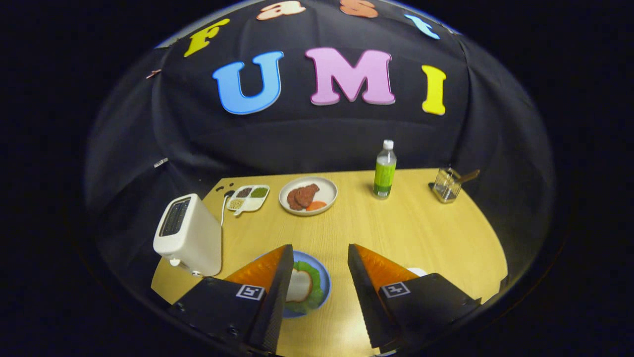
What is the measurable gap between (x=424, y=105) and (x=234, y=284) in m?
0.858

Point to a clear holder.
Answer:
(446, 186)

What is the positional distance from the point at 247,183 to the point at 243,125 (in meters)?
0.322

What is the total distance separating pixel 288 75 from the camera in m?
0.494

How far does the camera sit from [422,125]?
614 mm

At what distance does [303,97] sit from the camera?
0.562m

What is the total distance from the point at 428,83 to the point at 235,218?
104.4cm

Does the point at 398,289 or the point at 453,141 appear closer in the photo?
the point at 398,289

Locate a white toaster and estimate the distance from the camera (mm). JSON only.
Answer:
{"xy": [188, 234], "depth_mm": 249}

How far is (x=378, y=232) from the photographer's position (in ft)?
1.393

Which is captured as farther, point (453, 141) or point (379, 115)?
point (453, 141)

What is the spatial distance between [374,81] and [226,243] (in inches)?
33.82

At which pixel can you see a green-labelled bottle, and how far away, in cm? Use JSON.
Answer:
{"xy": [384, 170], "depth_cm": 46.6}

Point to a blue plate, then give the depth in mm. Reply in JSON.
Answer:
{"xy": [323, 280], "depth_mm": 296}

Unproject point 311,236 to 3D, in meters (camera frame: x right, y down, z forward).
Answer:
(-0.028, 0.168, 0.441)

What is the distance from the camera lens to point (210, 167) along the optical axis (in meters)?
0.810

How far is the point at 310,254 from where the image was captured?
0.387m

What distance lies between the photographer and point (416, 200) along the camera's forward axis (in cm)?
50.9

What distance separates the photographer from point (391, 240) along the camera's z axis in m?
0.391

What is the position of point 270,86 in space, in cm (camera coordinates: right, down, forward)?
(-20.9, -46.3, 52.1)

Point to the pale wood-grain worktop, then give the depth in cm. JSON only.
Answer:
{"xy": [405, 233], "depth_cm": 40.1}

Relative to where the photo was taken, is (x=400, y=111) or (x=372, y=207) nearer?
(x=372, y=207)
